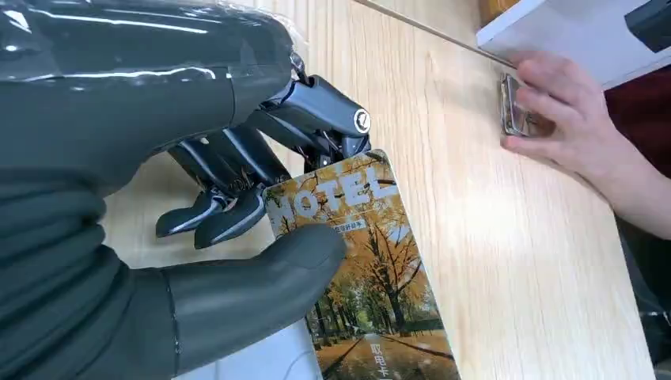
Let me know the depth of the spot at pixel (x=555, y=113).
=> 29.6 cm
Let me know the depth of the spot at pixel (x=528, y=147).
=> 31.6 cm
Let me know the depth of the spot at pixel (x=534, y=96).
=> 30.0 cm
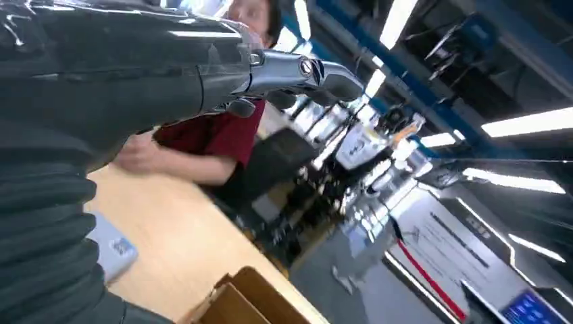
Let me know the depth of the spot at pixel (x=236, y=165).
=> 76.1 cm
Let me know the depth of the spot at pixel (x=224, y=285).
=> 25.5 cm
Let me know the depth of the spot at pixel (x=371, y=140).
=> 192.4 cm
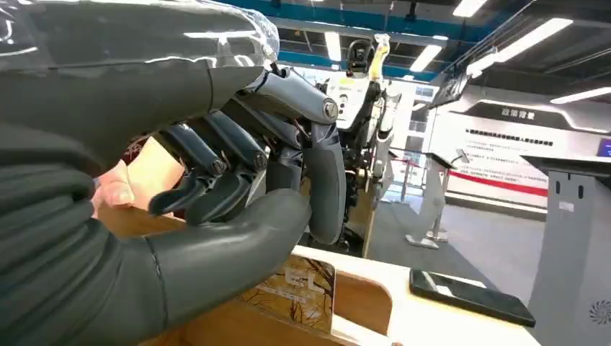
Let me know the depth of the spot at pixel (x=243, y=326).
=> 12.4 cm
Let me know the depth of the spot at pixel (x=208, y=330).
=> 12.8 cm
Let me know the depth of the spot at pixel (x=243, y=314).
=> 12.3 cm
